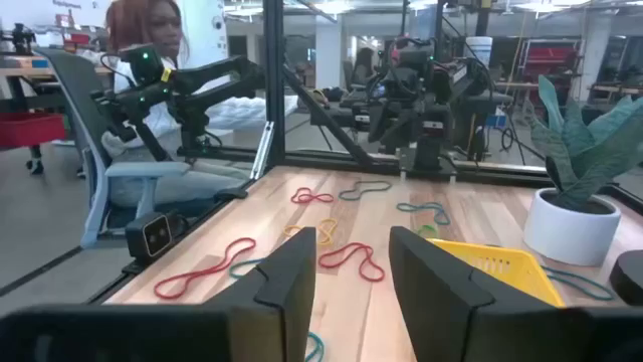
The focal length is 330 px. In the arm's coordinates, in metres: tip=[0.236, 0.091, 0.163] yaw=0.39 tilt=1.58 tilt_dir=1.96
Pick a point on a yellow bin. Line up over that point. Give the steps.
Yellow bin: pixel (509, 264)
Where the gripper would land: below the picture
Offset right in the picture: about 0.194 m
Offset up in the picture: about 0.197 m
Picture right, in the arm's axes = (cos(yaw), sin(yaw)) = (cos(0.39), sin(0.39)) = (0.925, 0.380)
Picture up, in the arm's axes = (-sin(yaw), cos(yaw)) = (-0.380, 0.925)
Move = offset right * picture right + offset up * picture up = 0.194 * (0.925, 0.380) + 0.197 * (-0.380, 0.925) = (0.105, 0.256) m
New position = tip + move = (0.236, 0.091) + (0.105, 0.256) = (0.341, 0.347) m
Length of the move = sqrt(0.105^2 + 0.256^2) = 0.277 m
Already lined up (within 0.02 m)? 0.277 >= 0.02, so no
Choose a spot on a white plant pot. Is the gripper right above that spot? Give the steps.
White plant pot: pixel (570, 235)
Where the gripper would land: below the picture
Offset right in the picture: about 0.317 m
Offset up in the picture: about 0.275 m
Picture right, in the arm's axes = (cos(yaw), sin(yaw)) = (cos(0.39), sin(0.39)) = (0.925, 0.380)
Picture up, in the arm's axes = (-sin(yaw), cos(yaw)) = (-0.380, 0.925)
Move = offset right * picture right + offset up * picture up = 0.317 * (0.925, 0.380) + 0.275 * (-0.380, 0.925) = (0.189, 0.375) m
New position = tip + move = (0.236, 0.091) + (0.189, 0.375) = (0.425, 0.466) m
Length of the move = sqrt(0.189^2 + 0.375^2) = 0.420 m
Lined up (within 0.02 m)? 0.420 >= 0.02, so no
